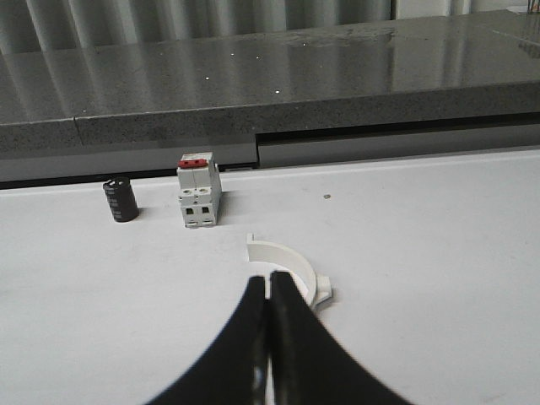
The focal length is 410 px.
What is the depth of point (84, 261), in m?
0.433
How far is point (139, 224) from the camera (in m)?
0.488
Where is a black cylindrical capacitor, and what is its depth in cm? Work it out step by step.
Position in the image: (119, 191)
Edges: (114, 178), (128, 220)
Size in pixels = √((128 - 114)² + (220 - 178)²) = 44 px
Actual size ≈ 5.2 cm
Distance from the camera = focal length · actual size / size in pixels = 410 · 5.2 / 44 = 48.5 cm
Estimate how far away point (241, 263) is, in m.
0.408
